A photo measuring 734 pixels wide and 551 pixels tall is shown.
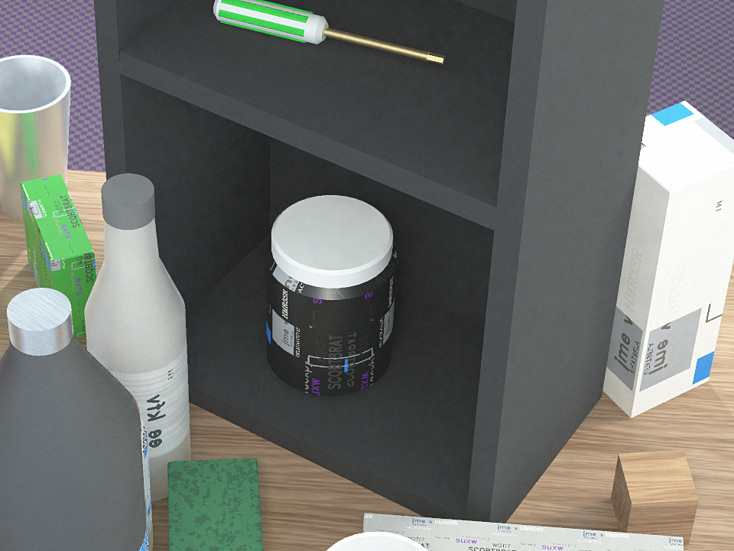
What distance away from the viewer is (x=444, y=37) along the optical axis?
118.9cm

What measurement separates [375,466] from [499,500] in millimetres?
89

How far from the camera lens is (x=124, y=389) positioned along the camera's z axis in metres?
1.001

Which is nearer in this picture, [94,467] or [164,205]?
[94,467]

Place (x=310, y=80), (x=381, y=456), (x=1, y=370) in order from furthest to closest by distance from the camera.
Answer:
(x=381, y=456)
(x=310, y=80)
(x=1, y=370)

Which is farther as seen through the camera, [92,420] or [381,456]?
[381,456]

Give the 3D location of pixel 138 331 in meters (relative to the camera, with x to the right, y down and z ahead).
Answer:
(-0.134, 0.033, 1.170)

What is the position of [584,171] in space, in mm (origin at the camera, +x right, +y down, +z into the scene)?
(123, -59, 1127)

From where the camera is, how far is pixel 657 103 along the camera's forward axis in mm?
2901

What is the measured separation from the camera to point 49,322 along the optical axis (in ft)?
3.065

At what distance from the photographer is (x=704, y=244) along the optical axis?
1.259 metres

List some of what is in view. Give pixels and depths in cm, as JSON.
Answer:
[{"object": "jar", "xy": [330, 295], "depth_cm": 125.3}]

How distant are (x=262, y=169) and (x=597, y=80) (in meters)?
0.363

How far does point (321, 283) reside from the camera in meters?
1.248

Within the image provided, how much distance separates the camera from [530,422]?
4.018ft

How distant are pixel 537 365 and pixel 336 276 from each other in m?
0.142

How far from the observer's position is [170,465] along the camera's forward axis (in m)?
1.240

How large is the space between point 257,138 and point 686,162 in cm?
30.5
